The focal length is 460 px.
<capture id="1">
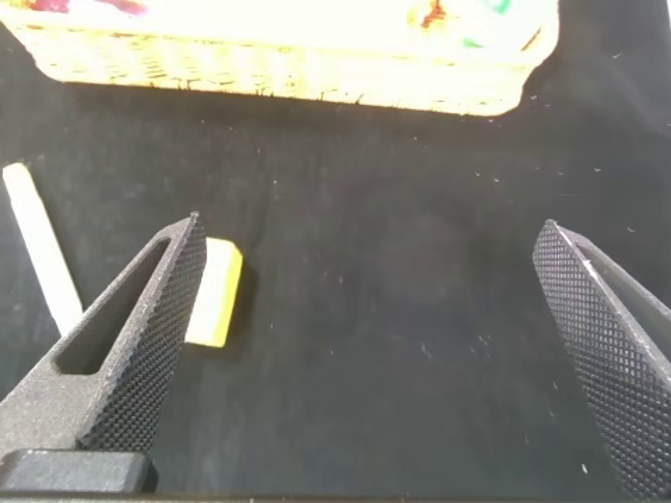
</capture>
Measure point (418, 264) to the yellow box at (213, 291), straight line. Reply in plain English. Just about 14.4 cm.
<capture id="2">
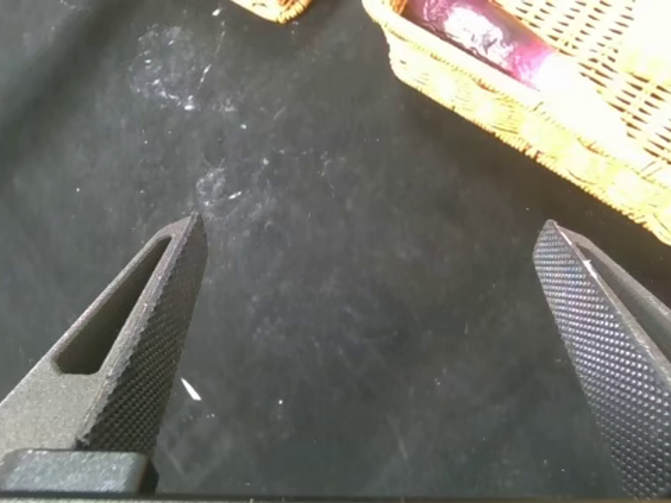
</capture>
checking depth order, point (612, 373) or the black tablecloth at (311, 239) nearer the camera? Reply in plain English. The nearer one is point (612, 373).
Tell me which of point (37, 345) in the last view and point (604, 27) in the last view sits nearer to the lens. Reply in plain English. Pretty sure it's point (604, 27) in the last view.
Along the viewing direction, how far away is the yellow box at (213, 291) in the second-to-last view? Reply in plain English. 29.2 cm, roughly.
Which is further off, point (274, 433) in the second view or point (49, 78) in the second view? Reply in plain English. point (49, 78) in the second view
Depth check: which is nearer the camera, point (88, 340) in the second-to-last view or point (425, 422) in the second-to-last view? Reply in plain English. Point (88, 340) in the second-to-last view is nearer the lens.
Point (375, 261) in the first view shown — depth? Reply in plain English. The depth is 33.0 cm.
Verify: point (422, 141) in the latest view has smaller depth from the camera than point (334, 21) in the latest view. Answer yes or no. Yes.
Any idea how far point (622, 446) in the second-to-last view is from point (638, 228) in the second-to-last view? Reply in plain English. Roughly 30.5 cm.
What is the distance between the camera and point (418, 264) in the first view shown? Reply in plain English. It's about 32.9 cm away.
